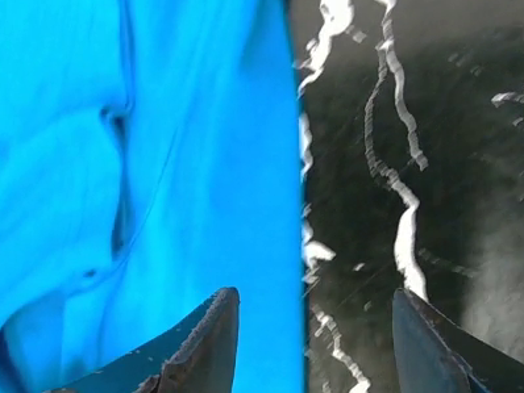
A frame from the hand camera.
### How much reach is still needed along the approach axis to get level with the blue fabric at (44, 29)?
Estimated 11.0 cm.

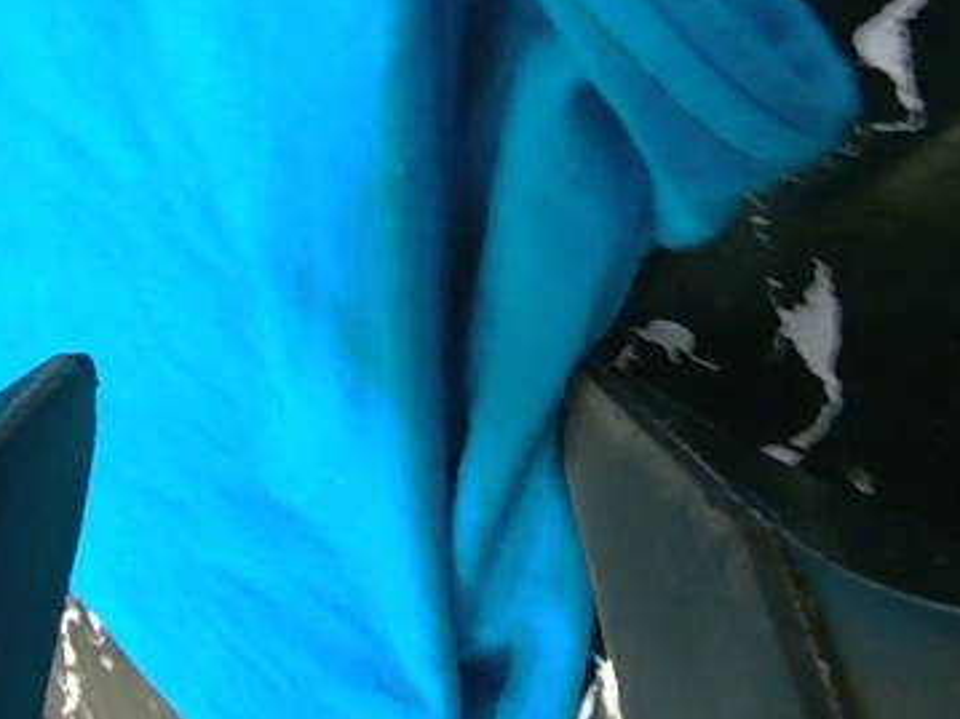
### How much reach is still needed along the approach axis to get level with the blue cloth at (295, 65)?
Estimated 2.4 cm.

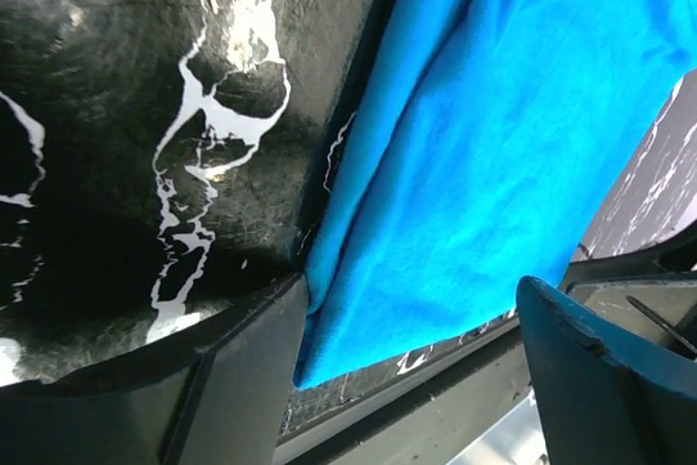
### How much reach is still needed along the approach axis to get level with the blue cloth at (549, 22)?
Estimated 6.5 cm.

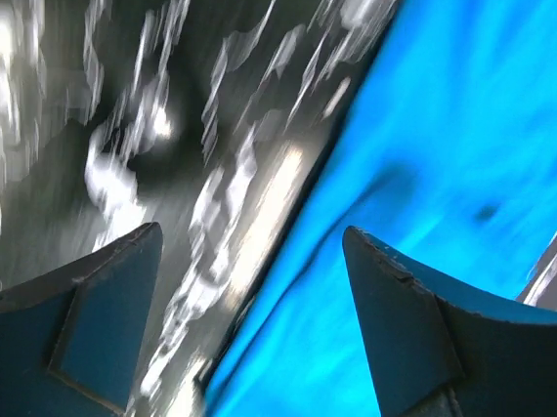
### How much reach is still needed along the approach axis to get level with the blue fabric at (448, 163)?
Estimated 7.2 cm.

